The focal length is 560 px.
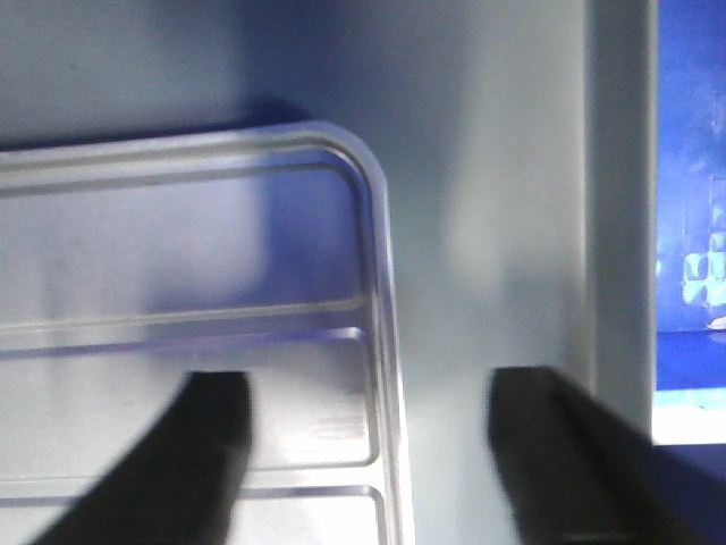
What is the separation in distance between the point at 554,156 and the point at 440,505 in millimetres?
97

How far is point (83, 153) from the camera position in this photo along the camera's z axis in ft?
0.439

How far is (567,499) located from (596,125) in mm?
93

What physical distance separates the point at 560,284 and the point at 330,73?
0.077m

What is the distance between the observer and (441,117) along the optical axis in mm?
137

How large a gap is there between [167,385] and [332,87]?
0.085 meters

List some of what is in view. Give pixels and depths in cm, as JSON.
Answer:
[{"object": "silver tray", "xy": [171, 262], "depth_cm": 13.8}]

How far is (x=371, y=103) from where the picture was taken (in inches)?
5.37

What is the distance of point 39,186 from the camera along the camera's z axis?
0.136m

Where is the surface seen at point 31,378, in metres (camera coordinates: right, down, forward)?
(-0.085, 0.032, 0.145)

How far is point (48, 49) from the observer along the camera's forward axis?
137 mm

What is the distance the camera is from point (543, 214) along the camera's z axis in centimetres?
13.9

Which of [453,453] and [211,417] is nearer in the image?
[211,417]

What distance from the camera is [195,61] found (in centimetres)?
13.5

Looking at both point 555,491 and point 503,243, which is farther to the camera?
point 503,243

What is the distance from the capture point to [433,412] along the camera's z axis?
148mm

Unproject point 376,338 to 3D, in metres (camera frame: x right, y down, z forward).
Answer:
(0.003, 0.021, 0.135)
